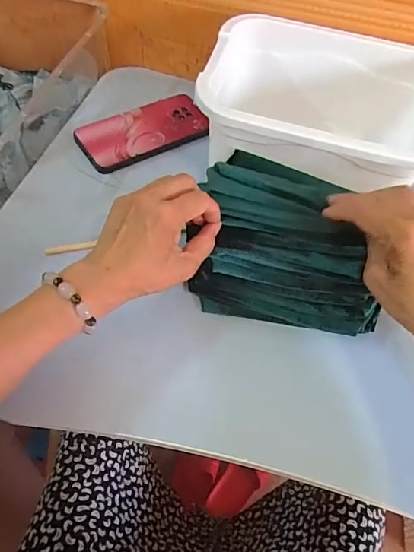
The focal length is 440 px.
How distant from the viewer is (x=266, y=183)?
0.397 m

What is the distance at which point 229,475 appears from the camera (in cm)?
94.3

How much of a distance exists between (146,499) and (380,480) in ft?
1.185

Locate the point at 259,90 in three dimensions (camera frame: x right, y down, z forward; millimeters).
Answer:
(65, -227, 540)

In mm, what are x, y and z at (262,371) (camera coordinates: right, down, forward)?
(53, 90, 415)

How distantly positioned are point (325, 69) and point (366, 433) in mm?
401

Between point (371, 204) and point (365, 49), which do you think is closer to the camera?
point (371, 204)

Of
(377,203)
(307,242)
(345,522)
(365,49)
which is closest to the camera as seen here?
(377,203)

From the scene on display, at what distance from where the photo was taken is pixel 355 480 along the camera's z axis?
1.198ft

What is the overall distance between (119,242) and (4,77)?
430 millimetres

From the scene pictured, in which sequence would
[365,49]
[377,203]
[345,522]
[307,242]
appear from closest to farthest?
[377,203] < [307,242] < [365,49] < [345,522]

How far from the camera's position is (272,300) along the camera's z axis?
0.409m

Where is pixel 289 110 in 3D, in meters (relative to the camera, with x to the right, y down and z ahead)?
(0.105, -0.209, 0.558)

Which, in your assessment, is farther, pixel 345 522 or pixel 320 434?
pixel 345 522

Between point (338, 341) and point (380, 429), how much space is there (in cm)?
8.6

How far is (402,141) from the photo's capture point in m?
0.522

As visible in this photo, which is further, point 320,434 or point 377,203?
point 320,434

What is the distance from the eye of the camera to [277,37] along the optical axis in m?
0.490

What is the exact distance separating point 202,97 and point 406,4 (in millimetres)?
263

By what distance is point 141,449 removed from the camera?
0.651 m

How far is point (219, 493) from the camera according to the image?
0.932 metres

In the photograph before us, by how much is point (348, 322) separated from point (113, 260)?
0.704ft

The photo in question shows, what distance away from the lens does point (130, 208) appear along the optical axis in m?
0.352
